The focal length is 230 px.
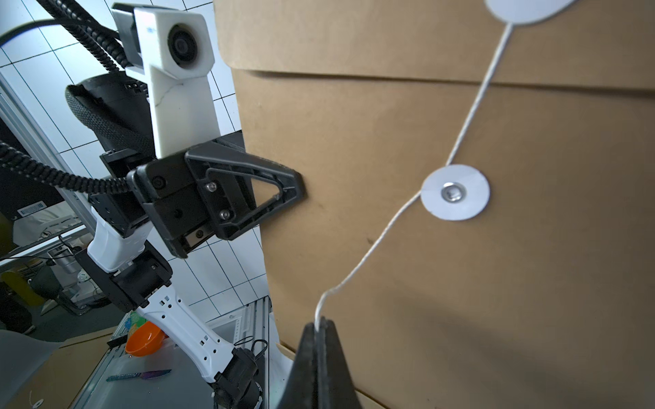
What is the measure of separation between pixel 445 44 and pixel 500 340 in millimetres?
125

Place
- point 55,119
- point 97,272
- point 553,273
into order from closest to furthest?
point 553,273
point 97,272
point 55,119

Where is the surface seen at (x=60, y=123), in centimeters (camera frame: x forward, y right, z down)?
(51.2, -57.8, -16.9)

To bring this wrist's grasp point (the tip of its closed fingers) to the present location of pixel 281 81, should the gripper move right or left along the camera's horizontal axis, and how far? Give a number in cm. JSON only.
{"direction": "left", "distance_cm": 1.8}

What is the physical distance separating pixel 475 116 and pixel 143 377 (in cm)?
95.8

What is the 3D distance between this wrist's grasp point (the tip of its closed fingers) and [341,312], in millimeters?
83

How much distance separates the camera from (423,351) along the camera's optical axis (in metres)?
0.14

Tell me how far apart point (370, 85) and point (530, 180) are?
0.209 feet

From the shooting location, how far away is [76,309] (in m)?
1.15

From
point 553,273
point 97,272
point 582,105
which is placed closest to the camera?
point 582,105

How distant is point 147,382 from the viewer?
2.142ft

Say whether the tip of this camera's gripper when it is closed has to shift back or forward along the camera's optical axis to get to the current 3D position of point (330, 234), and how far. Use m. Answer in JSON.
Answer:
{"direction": "forward", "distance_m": 0.045}

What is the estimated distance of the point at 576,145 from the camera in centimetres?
6.8

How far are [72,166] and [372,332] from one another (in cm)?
75.4

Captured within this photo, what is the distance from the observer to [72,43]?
46.7 cm

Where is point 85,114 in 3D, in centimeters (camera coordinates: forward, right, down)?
(18.3, -18.7, -6.7)

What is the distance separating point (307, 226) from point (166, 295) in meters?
0.42

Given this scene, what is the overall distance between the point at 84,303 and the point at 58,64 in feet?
3.75

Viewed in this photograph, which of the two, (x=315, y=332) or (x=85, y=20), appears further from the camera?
(x=85, y=20)

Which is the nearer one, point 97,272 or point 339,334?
point 339,334

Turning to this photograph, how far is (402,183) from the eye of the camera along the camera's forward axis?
101 mm

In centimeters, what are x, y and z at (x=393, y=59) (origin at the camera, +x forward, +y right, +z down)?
(8.0, 2.6, -4.8)

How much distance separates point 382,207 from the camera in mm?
112

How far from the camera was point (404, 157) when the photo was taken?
0.10 metres

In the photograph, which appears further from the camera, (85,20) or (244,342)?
(244,342)

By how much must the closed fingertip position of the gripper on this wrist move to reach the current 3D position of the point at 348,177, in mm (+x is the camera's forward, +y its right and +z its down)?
(19, 15, -63)

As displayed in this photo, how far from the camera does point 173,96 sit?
5.93 inches
